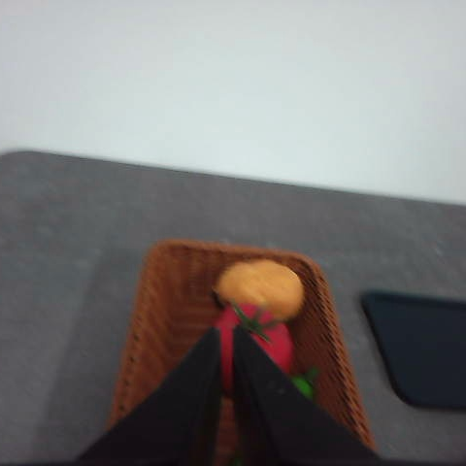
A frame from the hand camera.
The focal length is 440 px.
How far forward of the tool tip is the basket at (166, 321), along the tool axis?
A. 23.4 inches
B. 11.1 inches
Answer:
B
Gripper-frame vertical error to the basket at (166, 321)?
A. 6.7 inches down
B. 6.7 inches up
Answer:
A
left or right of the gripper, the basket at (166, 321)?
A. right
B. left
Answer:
B
